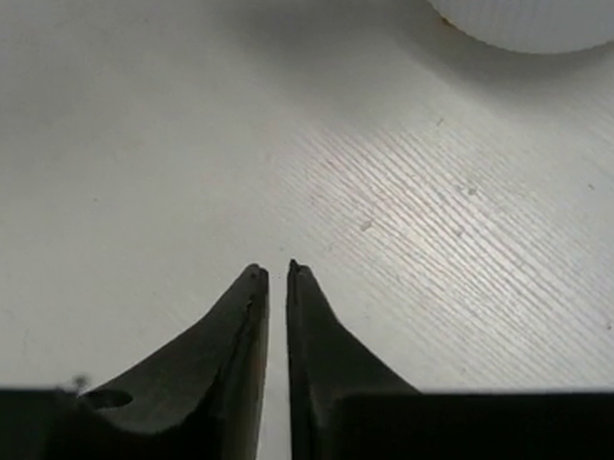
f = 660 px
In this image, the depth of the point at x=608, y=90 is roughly 331 mm.
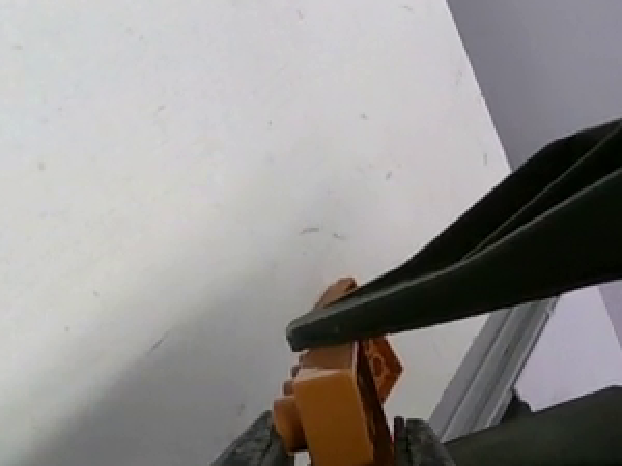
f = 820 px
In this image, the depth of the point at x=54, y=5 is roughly 326 mm.
